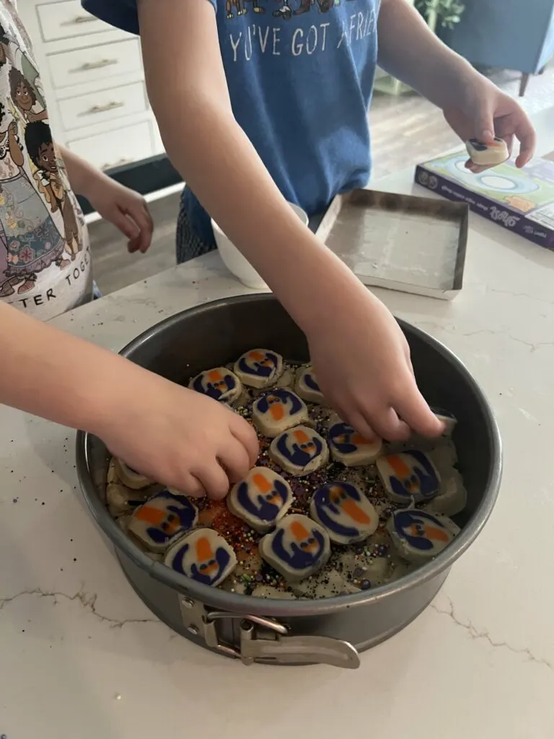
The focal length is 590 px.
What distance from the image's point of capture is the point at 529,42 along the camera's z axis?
2652 mm

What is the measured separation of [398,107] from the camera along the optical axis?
111 inches

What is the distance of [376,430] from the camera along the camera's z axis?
454 millimetres

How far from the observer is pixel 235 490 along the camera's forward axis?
0.50m

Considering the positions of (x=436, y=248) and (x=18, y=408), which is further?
(x=436, y=248)

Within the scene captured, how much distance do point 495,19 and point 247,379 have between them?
2.82m

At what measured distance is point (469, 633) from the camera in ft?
1.41

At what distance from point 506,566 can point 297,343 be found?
0.29 metres

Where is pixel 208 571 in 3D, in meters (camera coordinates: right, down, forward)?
(-0.05, 0.15, 0.43)

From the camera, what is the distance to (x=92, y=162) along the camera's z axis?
1.90 metres

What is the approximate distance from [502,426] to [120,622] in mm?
387

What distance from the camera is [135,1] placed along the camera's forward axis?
21.0 inches

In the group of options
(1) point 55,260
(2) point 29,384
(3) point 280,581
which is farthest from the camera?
(1) point 55,260

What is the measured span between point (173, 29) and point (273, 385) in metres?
0.34

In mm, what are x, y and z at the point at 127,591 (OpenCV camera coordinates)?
(-115, 171, 451)

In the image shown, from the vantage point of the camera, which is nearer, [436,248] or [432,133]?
[436,248]

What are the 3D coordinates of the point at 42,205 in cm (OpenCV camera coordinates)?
(-27, -19, 67)

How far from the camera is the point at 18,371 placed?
0.38 metres

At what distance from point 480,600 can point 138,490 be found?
0.96 ft

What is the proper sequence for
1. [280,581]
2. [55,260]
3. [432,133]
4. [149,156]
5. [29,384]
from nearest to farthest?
[29,384], [280,581], [55,260], [149,156], [432,133]

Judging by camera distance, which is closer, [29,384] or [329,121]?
[29,384]

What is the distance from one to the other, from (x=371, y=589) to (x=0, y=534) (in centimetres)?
32

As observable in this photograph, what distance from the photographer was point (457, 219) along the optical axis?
2.74ft
